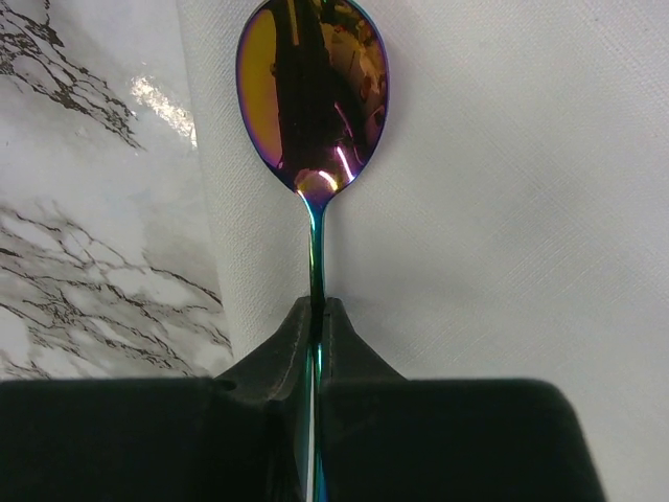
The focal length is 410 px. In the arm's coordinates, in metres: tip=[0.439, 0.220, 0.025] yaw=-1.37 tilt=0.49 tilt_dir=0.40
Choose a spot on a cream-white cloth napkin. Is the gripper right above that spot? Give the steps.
Cream-white cloth napkin: at (498, 243)
Where the gripper would land: (322, 301)
Gap right in the picture ≈ 0.060 m
Gap up in the picture ≈ 0.025 m
Picture right, in the arm's axes = (cos(yaw), sin(yaw)) = (cos(-1.37), sin(-1.37)) = (0.199, -0.980)
Picture up, in the arm's axes = (-sin(yaw), cos(yaw)) = (0.980, 0.199)
Move = gap right × picture right + gap up × picture up = 0.060 × (0.199, -0.980) + 0.025 × (0.980, 0.199) = (0.036, -0.054) m
New position = tip + move = (0.439, 0.220) + (0.036, -0.054) = (0.475, 0.166) m
Distance to move = √(0.036² + (-0.054)²) = 0.065 m
Lined up (within 0.02 m)? 0.065 ≥ 0.02, so no
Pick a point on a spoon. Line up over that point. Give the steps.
Spoon: at (312, 63)
Where the gripper would land: (322, 301)
Gap right in the picture ≈ 0.002 m
Gap up in the picture ≈ 0.080 m
Picture right, in the arm's axes = (cos(yaw), sin(yaw)) = (cos(-1.37), sin(-1.37)) = (0.199, -0.980)
Picture up, in the arm's axes = (-sin(yaw), cos(yaw)) = (0.980, 0.199)
Move = gap right × picture right + gap up × picture up = 0.002 × (0.199, -0.980) + 0.080 × (0.980, 0.199) = (0.079, 0.014) m
New position = tip + move = (0.439, 0.220) + (0.079, 0.014) = (0.518, 0.234) m
Distance to move = √(0.079² + 0.014²) = 0.080 m
Lined up already (within 0.02 m)? 0.080 ≥ 0.02, so no
